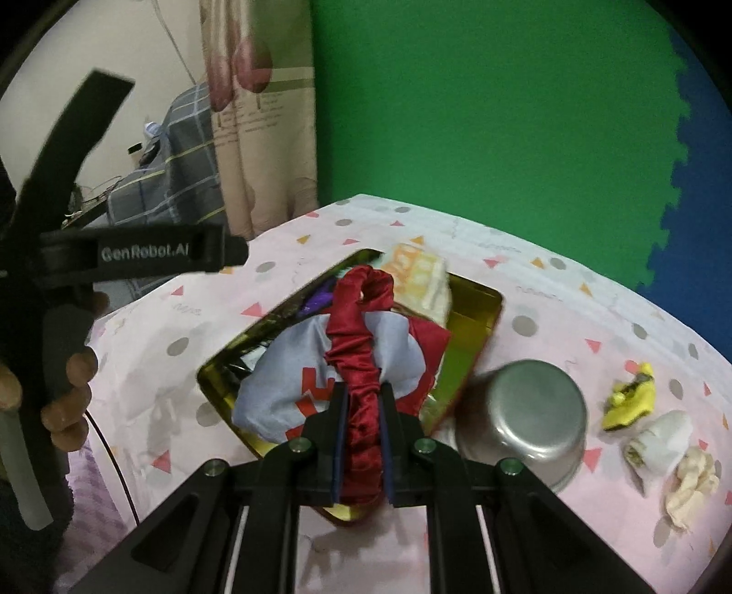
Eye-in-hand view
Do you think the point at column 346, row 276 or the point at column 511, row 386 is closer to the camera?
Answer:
The point at column 346, row 276
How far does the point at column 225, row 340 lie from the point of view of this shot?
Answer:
11.6 inches
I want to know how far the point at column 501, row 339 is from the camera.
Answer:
10.4 inches
